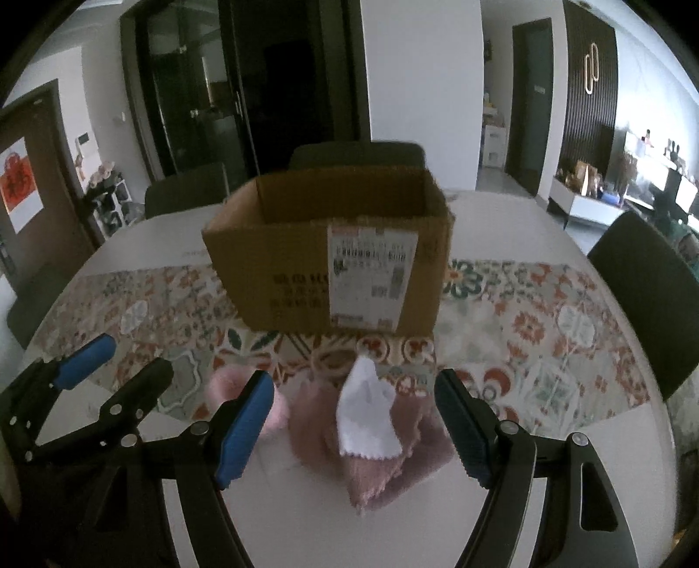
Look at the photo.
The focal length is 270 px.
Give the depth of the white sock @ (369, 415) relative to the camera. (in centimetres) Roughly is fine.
22 cm or so.
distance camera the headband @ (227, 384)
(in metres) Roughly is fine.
It's 0.23 m away.
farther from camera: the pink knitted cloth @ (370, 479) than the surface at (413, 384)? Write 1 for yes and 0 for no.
0
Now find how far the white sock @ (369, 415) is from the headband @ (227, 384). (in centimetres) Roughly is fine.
The distance is about 13 cm.
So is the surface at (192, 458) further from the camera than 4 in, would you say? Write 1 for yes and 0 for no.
0
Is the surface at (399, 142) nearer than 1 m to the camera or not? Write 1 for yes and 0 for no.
1
